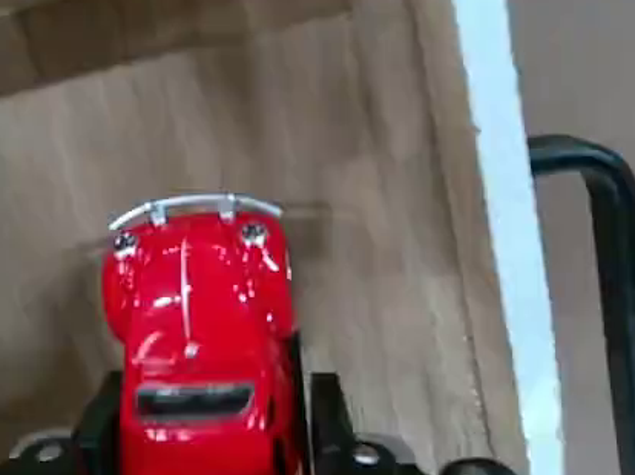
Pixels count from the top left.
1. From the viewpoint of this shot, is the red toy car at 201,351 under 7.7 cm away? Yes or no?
No.
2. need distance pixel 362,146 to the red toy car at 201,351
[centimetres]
Roughly 7.6 cm.
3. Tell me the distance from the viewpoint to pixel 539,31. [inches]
Roughly 10.9 in.
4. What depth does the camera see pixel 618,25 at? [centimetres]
Roughly 27.6 cm.
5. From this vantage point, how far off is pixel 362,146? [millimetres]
Roughly 167 mm.
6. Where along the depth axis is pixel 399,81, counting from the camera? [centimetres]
Roughly 13.7 cm.
